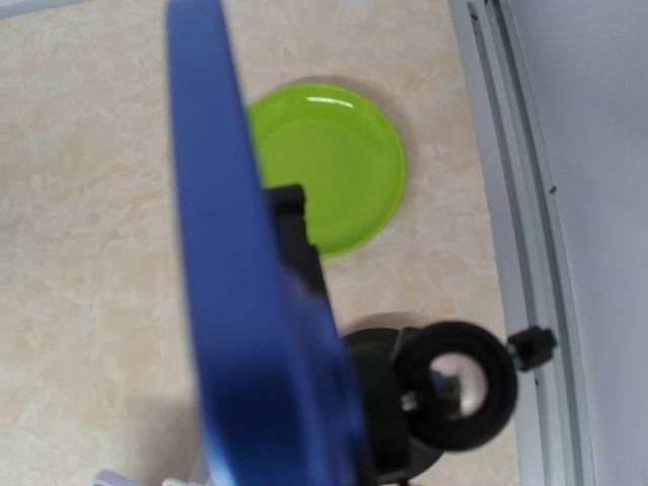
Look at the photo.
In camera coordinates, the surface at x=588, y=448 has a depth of 40 cm.
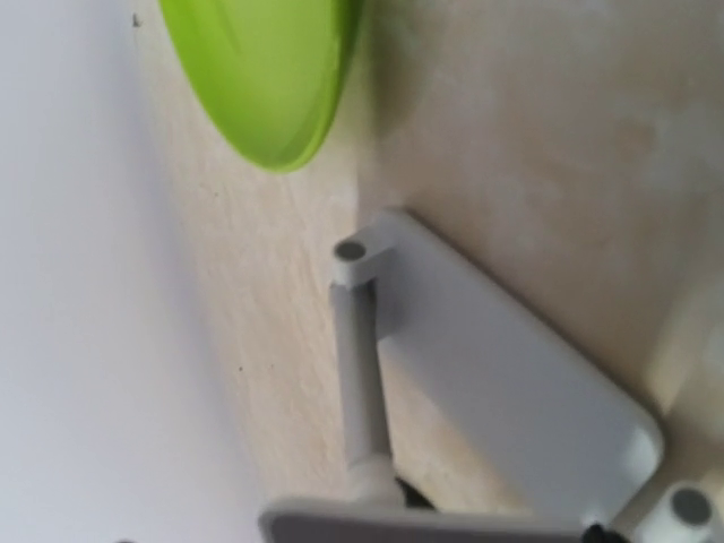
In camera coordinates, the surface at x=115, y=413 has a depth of 59 cm.
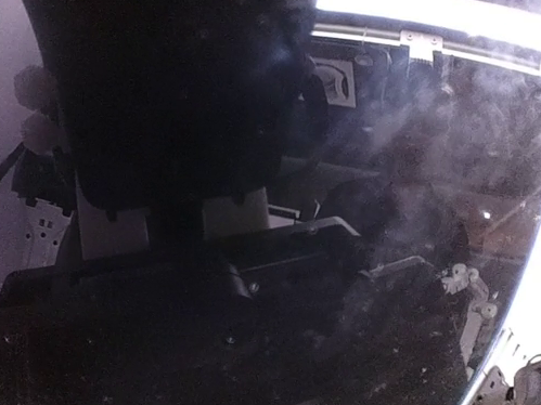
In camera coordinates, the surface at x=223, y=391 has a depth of 5 cm.
